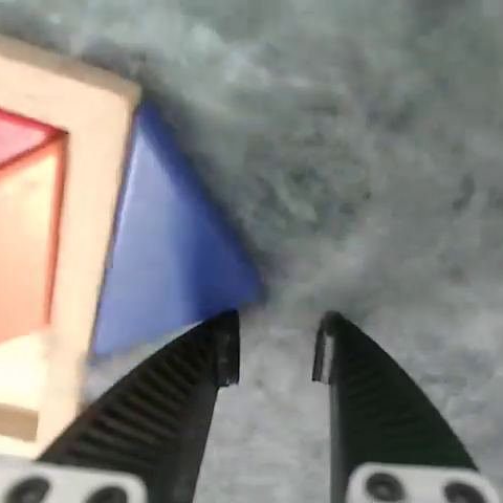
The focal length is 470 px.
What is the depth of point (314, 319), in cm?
12.6
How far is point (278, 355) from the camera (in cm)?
13.5
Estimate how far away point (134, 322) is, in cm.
12.2
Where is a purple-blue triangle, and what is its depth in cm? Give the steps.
Location: (178, 267)
Edges: (115, 228), (247, 253)
Size in the image = sqrt((247 - 115)^2 + (253 - 228)^2) = 134 px
True size ≈ 3.0 cm
Depth = focal length * true size / size in the image = 470 * 3.0 / 134 = 10.5 cm
